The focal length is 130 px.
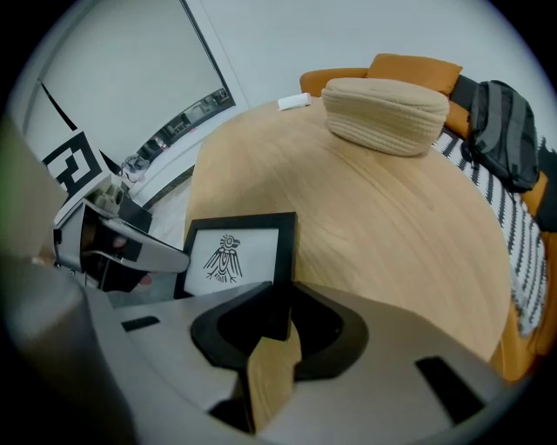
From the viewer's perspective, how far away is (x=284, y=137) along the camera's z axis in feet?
0.861

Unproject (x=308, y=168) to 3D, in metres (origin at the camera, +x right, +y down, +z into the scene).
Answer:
(0.041, -0.079, 0.192)

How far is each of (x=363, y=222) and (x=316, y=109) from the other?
14.93 inches

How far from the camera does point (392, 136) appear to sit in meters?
0.139

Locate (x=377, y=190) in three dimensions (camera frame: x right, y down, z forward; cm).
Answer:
(12.0, -3.6, 14.2)

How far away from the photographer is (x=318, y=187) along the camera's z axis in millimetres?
168

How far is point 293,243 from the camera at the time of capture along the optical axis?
0.121 m

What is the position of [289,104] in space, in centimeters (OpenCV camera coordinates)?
(2.5, -39.2, 36.2)

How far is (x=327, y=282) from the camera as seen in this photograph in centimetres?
11.1

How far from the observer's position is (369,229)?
0.123 meters

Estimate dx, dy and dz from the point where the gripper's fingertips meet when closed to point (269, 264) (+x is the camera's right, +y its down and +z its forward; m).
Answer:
(-0.005, -0.009, 0.015)

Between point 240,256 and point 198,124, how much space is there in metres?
1.761

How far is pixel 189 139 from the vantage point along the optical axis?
3.503 feet

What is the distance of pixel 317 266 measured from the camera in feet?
0.397

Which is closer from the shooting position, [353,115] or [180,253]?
[180,253]

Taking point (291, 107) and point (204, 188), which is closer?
point (204, 188)

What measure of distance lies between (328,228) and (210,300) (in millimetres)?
124

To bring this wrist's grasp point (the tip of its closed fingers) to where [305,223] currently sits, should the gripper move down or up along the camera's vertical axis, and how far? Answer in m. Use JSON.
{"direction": "up", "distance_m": 0.048}

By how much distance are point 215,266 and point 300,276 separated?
95mm

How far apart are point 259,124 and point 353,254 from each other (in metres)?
0.428

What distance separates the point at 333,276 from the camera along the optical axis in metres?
0.112

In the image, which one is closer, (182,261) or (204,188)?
(182,261)

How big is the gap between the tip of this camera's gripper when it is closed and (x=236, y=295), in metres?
0.038

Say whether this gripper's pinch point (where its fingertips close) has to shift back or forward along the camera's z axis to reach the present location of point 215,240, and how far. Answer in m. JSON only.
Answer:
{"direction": "forward", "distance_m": 0.038}

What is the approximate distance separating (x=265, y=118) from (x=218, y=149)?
0.191 m

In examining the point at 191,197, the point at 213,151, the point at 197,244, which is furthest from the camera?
the point at 213,151

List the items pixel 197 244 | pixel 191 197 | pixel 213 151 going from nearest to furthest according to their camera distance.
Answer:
1. pixel 197 244
2. pixel 191 197
3. pixel 213 151
